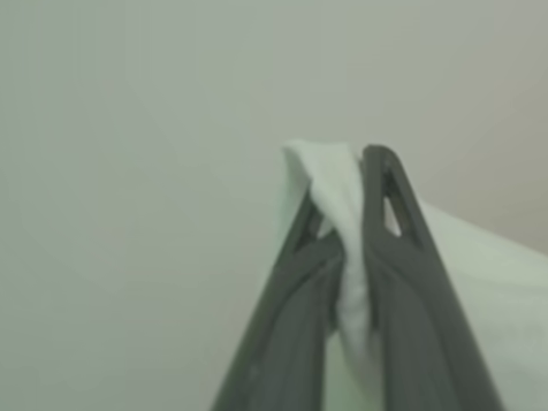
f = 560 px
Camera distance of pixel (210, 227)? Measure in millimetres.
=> Around 363 millimetres
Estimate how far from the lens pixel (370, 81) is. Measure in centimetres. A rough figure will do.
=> Around 35 centimetres
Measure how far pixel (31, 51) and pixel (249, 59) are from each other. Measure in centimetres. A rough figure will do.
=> Around 12 centimetres
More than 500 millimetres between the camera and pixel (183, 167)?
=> No
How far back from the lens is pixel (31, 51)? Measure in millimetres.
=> Around 324 millimetres
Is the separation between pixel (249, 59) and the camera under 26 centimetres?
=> No
